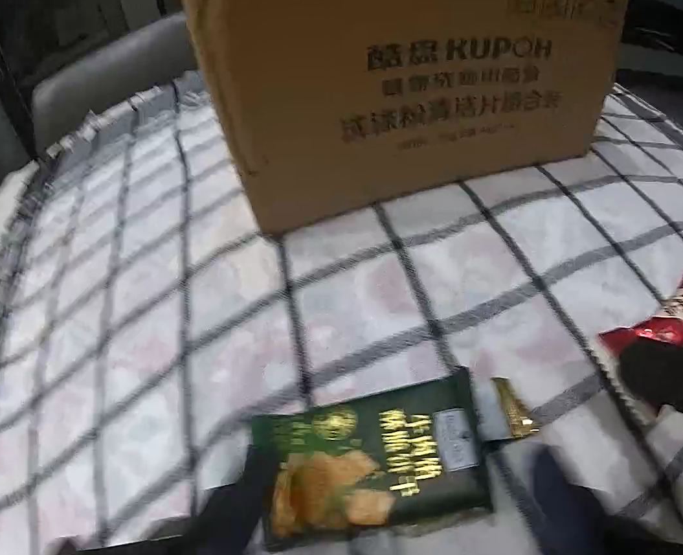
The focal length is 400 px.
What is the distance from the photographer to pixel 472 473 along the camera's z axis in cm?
10.6

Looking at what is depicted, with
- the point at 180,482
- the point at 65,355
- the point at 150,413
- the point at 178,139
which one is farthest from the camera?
the point at 178,139

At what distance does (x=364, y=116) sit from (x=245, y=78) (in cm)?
6.0

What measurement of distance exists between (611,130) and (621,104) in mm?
82

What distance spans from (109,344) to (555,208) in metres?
0.270

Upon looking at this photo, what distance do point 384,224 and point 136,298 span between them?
0.496 ft

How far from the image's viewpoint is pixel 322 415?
0.137 meters

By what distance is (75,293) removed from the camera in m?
0.237

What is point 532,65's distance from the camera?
0.581 feet

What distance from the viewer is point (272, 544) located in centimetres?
12.0

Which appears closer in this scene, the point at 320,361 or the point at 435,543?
the point at 435,543

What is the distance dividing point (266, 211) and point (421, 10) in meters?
0.125

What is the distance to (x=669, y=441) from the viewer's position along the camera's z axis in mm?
113

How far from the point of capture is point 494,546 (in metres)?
0.106

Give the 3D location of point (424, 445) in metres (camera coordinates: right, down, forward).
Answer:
(0.026, 0.053, 0.117)

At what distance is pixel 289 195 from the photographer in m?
0.203

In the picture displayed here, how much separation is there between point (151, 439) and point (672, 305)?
0.710 ft

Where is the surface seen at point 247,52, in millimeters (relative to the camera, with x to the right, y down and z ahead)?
(-41, -93, 141)

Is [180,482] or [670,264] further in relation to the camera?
[670,264]

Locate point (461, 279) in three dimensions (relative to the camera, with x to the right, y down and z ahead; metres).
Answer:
(0.057, 0.000, 0.185)

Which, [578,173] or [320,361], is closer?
[320,361]

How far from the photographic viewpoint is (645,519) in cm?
9.6

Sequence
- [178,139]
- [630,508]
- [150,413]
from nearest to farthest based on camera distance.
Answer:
[630,508], [150,413], [178,139]
